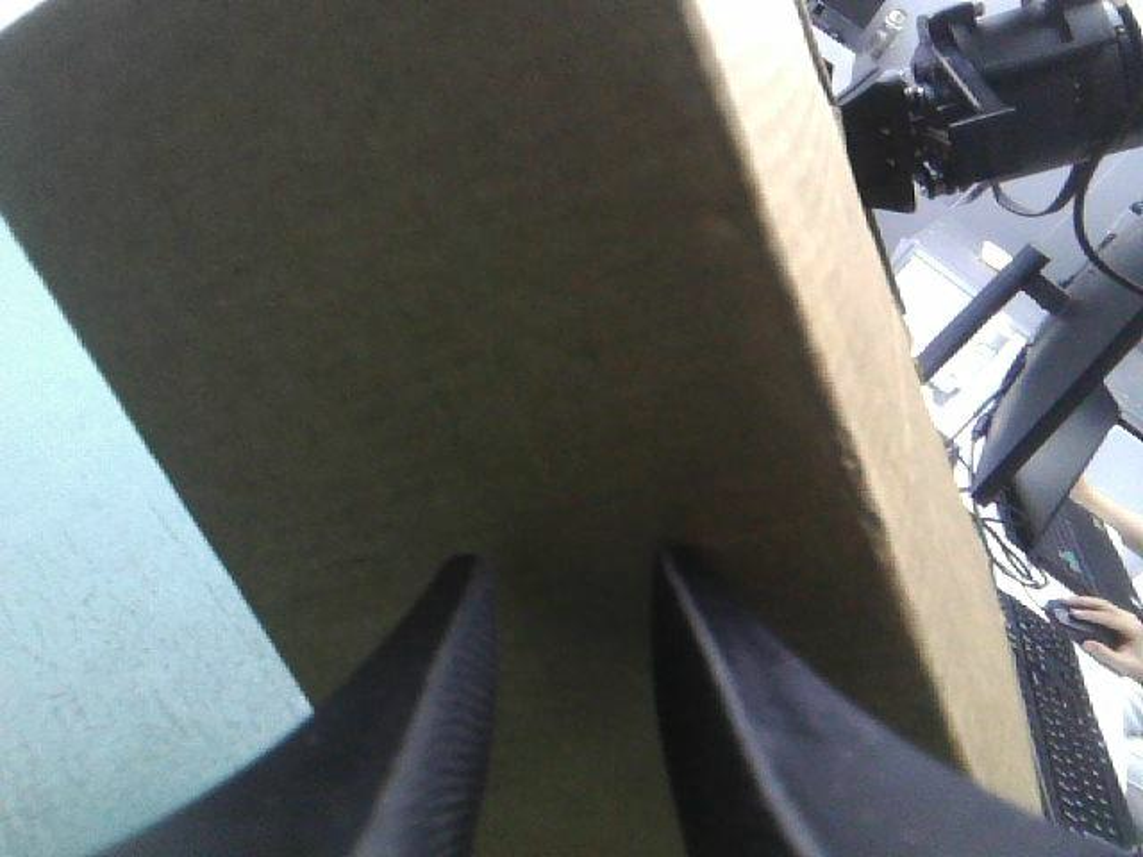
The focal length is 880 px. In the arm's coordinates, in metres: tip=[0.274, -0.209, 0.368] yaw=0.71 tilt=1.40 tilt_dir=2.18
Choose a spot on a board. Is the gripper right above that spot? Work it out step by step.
Board: pixel (467, 268)
Spot straight below the gripper: (576, 616)
Gap right in the picture ≈ -0.033 m
Gap up in the picture ≈ 0.017 m
Picture right, in the arm's axes = (cos(yaw), sin(yaw)) = (cos(0.71), sin(0.71)) = (0.758, 0.652)
Picture up, in the arm's axes = (-sin(yaw), cos(yaw)) = (-0.652, 0.758)
Move = gap right · picture right + gap up · picture up = -0.033 · (0.758, 0.652) + 0.017 · (-0.652, 0.758) = (-0.036, -0.009) m
Target = tip + move = (0.274, -0.209) + (-0.036, -0.009) = (0.238, -0.218) m
Length of the move = √((-0.036)² + (-0.009)²) = 0.037 m
Lined up (within 0.02 m)? 0.037 ≥ 0.02, so no
